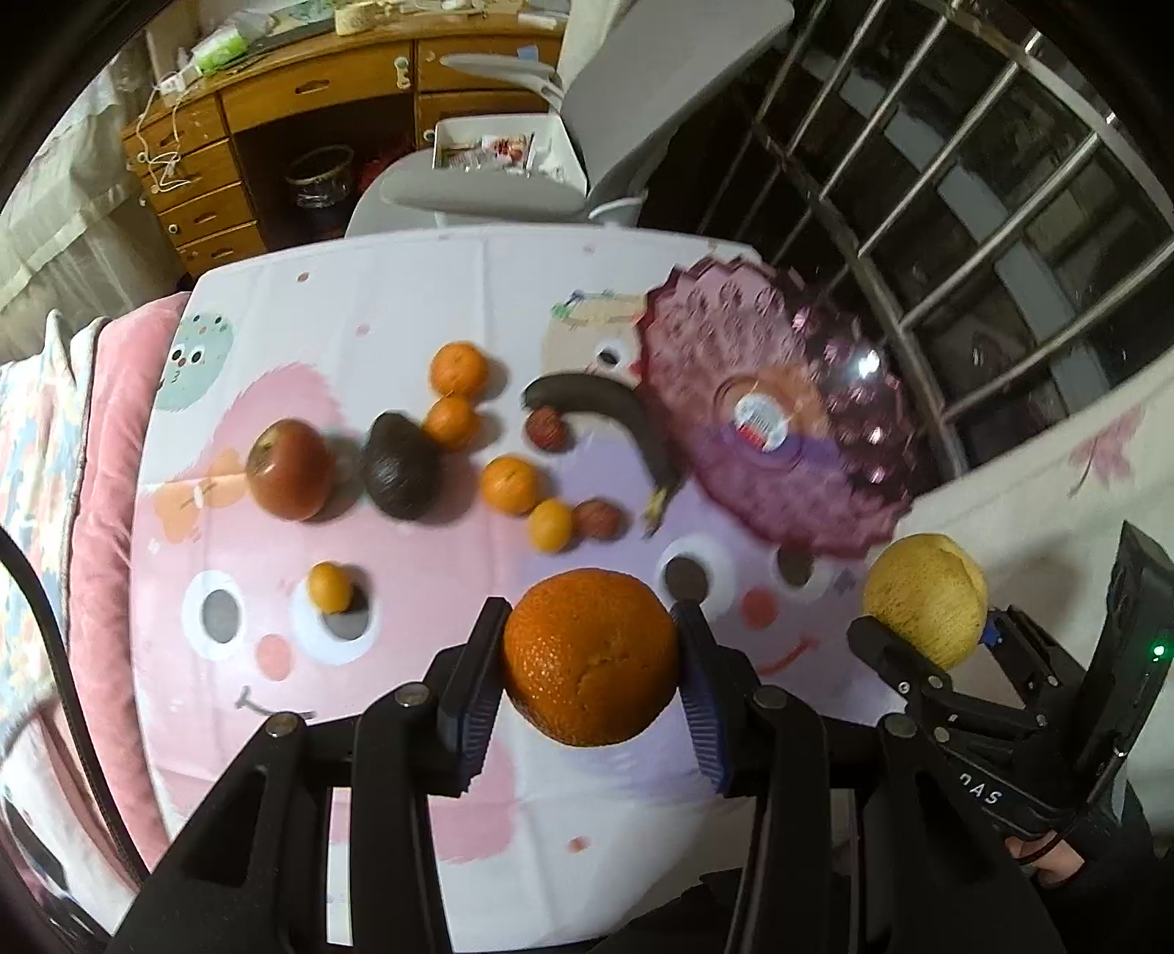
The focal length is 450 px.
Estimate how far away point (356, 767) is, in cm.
5.3
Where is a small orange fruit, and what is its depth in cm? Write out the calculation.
Pixel: (511, 481)
Opposite edges: (481, 474), (539, 494)
Size in the image = √((539 - 481)² + (494 - 474)²) = 61 px
Actual size ≈ 4.0 cm
Depth = focal length · actual size / size in the image = 450 · 4.0 / 61 = 29.5 cm
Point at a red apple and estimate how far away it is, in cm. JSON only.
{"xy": [291, 461], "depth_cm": 24.4}
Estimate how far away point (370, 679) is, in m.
0.262
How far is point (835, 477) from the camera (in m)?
0.361
